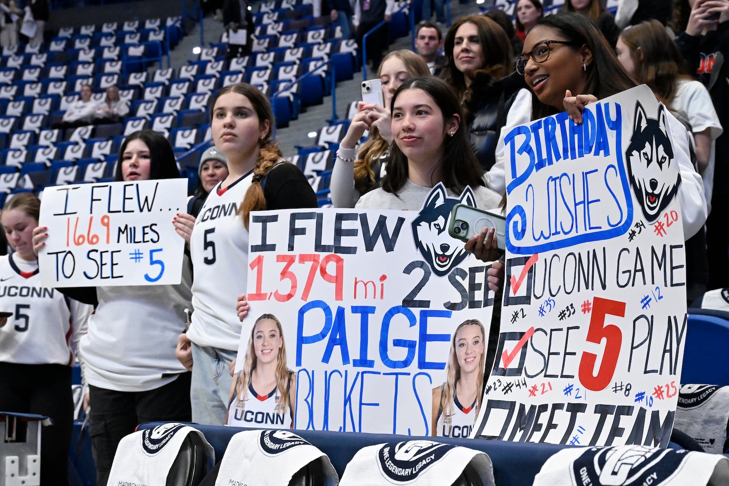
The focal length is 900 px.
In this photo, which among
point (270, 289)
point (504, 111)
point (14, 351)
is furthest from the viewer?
point (14, 351)

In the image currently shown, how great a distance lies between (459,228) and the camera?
86.9 inches

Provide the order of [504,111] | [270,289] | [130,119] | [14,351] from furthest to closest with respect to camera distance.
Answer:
[130,119] > [14,351] > [504,111] > [270,289]

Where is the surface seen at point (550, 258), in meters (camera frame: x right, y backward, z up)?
(0.42, -2.05, -0.04)

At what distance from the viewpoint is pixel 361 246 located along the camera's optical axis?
2504mm

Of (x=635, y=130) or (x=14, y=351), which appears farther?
(x=14, y=351)

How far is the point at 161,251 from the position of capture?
351cm

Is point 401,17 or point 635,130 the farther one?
point 401,17

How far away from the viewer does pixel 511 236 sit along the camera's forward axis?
2148mm

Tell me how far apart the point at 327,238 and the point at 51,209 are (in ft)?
5.61

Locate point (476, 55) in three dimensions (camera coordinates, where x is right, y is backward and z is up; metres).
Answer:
(0.42, -3.43, 0.71)

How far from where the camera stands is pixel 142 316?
3.50 metres

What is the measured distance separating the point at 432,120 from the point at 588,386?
1.12 m

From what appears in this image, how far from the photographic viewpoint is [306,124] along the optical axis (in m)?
11.0

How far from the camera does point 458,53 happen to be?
345 cm

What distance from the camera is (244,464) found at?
187cm

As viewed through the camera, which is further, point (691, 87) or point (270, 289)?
point (691, 87)

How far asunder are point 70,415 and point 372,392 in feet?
7.75

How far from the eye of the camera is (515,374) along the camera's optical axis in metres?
2.02

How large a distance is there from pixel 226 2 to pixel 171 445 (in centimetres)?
1211

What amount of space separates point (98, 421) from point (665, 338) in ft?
7.79

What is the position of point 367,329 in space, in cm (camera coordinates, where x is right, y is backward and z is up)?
(1, -241, -23)

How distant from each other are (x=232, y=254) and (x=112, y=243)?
865 millimetres
